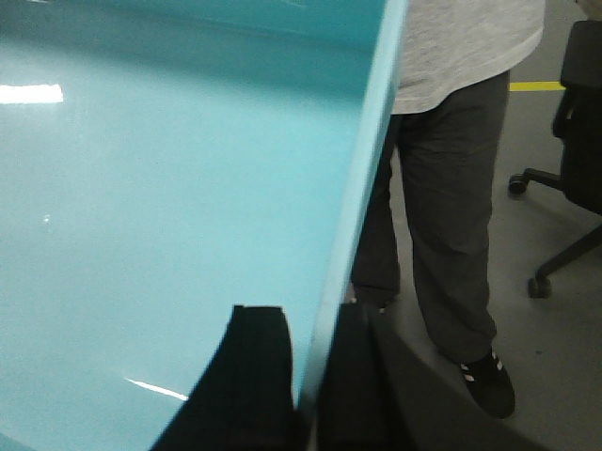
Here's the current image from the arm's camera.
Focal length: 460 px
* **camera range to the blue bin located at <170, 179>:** 22.3 cm
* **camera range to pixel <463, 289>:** 96.7 cm
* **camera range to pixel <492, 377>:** 114.0 cm
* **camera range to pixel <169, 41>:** 23.2 cm
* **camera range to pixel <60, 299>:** 22.1 cm
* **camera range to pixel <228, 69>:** 22.0 cm
